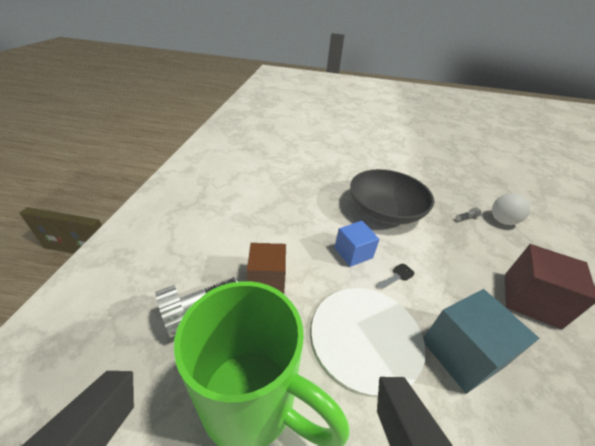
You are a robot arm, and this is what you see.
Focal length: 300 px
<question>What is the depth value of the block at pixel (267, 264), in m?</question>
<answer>0.269</answer>
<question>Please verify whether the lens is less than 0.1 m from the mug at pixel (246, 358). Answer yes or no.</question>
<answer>No</answer>
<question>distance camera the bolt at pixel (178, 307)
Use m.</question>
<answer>0.232</answer>
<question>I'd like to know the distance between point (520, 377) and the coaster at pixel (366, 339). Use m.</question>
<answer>0.124</answer>
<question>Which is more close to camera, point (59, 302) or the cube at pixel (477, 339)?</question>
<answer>cube at pixel (477, 339)</answer>
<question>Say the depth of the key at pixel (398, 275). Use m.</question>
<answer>0.312</answer>
